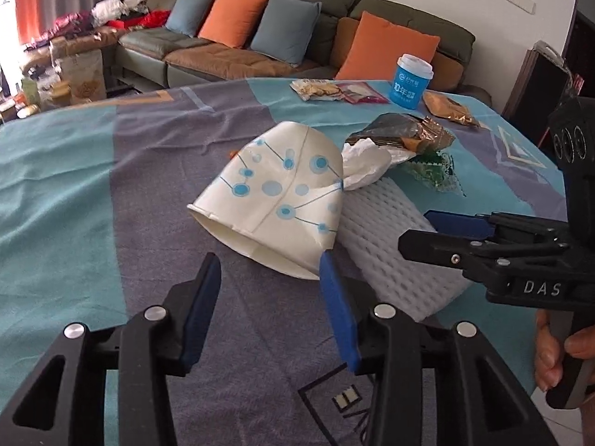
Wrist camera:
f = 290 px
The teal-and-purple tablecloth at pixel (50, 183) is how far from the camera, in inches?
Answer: Roughly 7.1 inches
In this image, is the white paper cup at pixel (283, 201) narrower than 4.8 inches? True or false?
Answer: True
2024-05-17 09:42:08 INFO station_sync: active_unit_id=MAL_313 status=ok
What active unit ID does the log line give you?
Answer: The active unit ID is MAL_313.
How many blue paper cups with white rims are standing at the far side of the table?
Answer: Just one.
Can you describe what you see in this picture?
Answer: A table covered with a patterned cloth holds a white paper item with blue dots, a grey textured cloth, crumpled wrappers and a cup, with black grippers in front and a sofa with cushions behind.
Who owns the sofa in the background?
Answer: I can't tell from the photo.
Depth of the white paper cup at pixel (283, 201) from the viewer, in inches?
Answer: Roughly 6.2 inches
